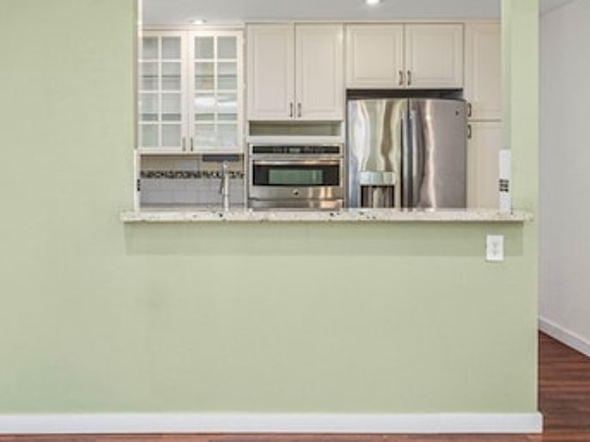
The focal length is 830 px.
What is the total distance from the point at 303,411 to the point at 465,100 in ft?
10.0

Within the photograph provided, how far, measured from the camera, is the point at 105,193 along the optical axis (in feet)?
11.9

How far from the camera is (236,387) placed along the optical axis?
371cm

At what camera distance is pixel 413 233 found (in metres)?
3.75

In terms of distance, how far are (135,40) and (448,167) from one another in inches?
113

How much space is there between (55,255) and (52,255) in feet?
0.05

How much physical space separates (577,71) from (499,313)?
2260mm

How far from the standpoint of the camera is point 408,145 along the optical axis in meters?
5.82

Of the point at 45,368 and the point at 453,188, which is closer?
the point at 45,368

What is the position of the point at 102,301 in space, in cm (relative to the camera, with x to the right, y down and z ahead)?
(-85, 36, 364)

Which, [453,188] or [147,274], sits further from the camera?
[453,188]

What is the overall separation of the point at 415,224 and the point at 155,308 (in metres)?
1.21

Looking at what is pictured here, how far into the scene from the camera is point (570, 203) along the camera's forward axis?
220 inches

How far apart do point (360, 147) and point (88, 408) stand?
116 inches

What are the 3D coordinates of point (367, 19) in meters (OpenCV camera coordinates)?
(0.50, -1.40, 5.88)

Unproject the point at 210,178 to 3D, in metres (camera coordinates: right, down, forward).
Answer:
(-0.64, -0.33, 6.29)

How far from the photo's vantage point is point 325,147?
5899 millimetres

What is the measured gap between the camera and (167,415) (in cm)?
368

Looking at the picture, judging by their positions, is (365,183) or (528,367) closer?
(528,367)

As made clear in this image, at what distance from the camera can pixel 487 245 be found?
149 inches

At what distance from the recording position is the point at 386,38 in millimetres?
5925
